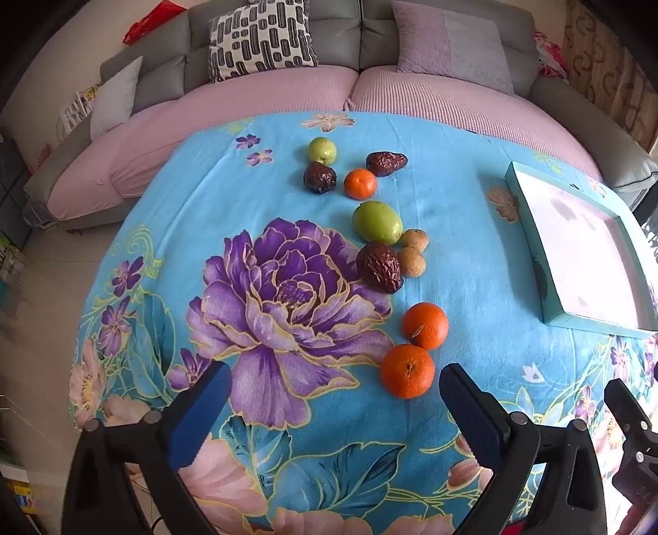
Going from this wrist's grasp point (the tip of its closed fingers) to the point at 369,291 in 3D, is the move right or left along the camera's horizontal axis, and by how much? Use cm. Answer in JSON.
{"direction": "right", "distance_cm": 3.0}

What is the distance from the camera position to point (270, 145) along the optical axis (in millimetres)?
328

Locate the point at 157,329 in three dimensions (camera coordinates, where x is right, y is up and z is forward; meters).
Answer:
(-0.171, -0.038, 0.199)

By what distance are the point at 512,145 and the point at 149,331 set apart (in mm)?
631

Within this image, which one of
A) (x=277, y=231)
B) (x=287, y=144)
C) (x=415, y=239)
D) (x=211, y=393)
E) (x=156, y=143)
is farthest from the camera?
(x=156, y=143)

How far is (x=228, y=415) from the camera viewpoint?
0.165 meters

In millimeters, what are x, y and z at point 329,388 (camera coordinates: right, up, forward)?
(-3, -73, 177)

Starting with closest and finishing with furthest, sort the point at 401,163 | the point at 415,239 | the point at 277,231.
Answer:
the point at 415,239 < the point at 277,231 < the point at 401,163

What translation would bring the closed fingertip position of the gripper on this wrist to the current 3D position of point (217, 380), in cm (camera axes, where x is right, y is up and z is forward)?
(-4.8, -0.3, -3.9)

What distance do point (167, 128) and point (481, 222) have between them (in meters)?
0.777

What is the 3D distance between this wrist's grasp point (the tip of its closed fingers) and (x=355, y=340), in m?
0.066

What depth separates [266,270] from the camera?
22.7cm

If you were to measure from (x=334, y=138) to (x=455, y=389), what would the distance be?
0.361 meters

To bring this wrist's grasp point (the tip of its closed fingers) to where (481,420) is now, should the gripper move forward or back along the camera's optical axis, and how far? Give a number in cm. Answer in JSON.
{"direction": "back", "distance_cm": 6.2}

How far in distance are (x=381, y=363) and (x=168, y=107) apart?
40.18 inches

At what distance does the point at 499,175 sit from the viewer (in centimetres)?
28.7

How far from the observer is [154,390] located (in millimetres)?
175

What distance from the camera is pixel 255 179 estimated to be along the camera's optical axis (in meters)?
0.290

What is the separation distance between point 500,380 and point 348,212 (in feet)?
0.718

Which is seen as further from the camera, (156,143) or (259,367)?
(156,143)

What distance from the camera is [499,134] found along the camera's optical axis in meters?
0.374

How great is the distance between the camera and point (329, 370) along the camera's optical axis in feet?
0.601

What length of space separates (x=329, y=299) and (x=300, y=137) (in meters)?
0.275

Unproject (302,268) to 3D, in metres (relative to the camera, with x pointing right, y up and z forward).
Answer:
(-0.028, 0.020, 0.226)

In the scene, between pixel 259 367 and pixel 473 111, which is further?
pixel 473 111

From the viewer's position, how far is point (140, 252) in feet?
0.793
